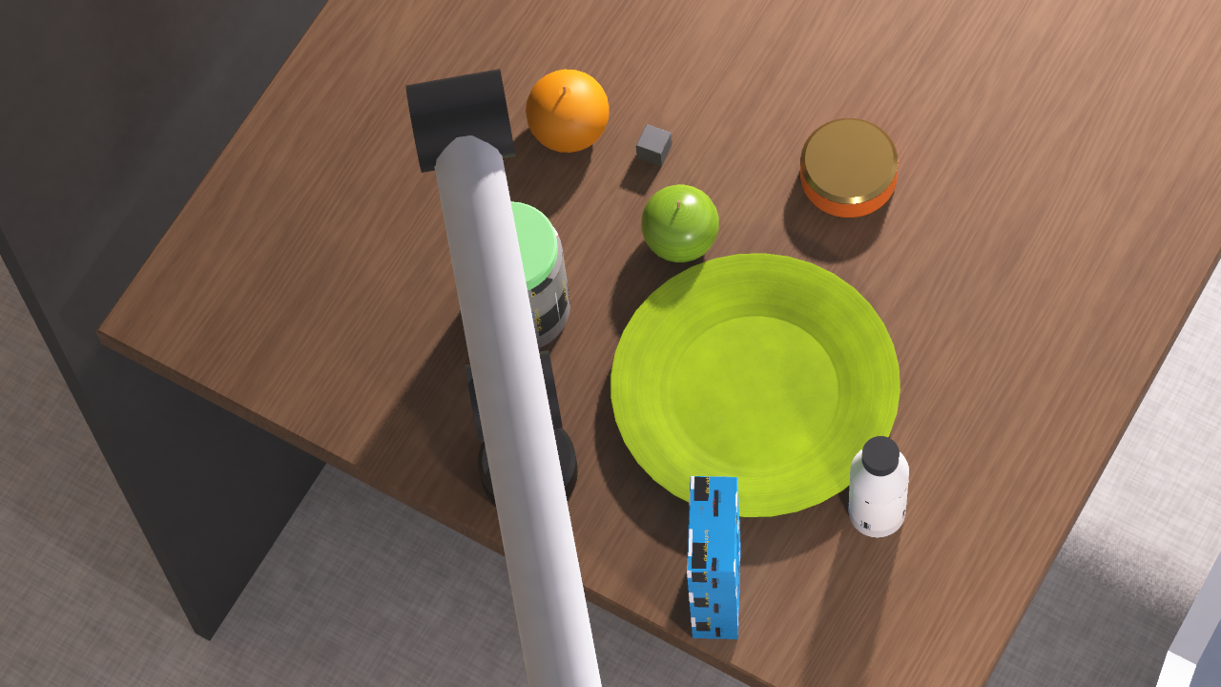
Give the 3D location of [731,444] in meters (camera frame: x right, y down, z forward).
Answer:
(0.102, 0.085, 2.658)

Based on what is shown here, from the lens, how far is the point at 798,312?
2.702 m

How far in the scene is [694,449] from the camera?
104.55 inches

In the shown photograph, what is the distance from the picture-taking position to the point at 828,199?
2.721 metres

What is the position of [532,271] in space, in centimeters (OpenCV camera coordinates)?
(-6.5, -6.0, 260.0)

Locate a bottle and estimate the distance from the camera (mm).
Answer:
[879,488], 2533 mm

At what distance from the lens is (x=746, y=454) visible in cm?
265.3

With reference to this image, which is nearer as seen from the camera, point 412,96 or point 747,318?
point 412,96

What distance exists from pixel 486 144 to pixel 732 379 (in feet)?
1.775

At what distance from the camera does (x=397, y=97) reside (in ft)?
9.258

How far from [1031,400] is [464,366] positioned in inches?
19.19

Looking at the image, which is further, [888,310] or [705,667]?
[705,667]

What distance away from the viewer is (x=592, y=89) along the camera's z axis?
2746 mm

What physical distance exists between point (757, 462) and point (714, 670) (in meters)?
0.863

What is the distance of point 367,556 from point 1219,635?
1.594 meters

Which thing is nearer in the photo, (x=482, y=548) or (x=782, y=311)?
(x=782, y=311)

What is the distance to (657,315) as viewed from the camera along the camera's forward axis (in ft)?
8.852

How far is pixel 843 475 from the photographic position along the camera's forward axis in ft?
8.609

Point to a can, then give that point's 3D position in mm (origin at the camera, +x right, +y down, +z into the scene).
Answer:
[848, 168], at (207, -152, 2728)
